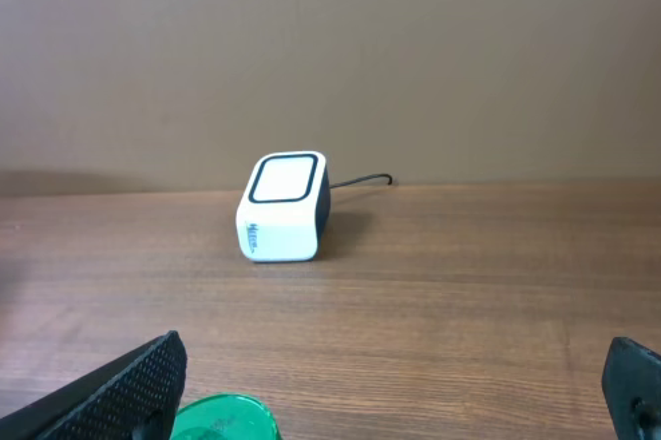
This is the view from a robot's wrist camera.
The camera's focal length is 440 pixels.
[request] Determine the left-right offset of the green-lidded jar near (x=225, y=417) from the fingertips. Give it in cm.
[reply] 8 cm left
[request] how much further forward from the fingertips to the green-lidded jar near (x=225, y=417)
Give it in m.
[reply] 0.07 m
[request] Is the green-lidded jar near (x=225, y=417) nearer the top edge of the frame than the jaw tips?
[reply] no
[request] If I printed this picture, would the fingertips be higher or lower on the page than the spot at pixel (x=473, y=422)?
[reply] higher
